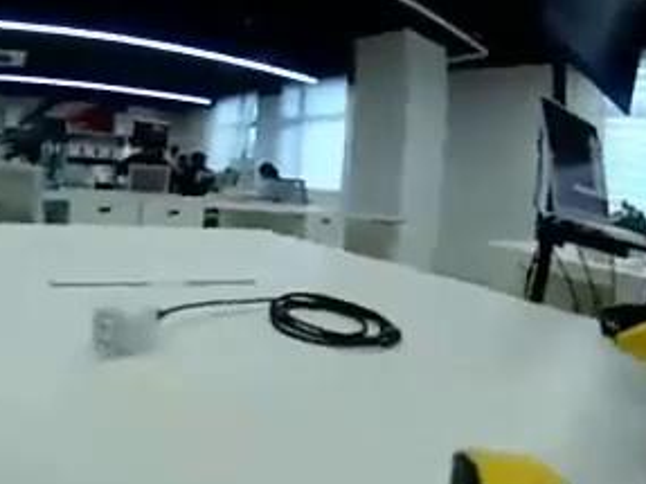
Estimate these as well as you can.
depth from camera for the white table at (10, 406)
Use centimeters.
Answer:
22.4 cm.
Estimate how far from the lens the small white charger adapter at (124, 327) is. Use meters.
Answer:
0.364 m.
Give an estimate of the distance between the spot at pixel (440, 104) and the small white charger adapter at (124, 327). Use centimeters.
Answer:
486.8 cm.
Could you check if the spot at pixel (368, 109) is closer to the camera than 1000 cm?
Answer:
Yes.
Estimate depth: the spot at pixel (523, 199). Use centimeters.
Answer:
464.1 cm.
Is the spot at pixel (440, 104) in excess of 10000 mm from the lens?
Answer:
No.
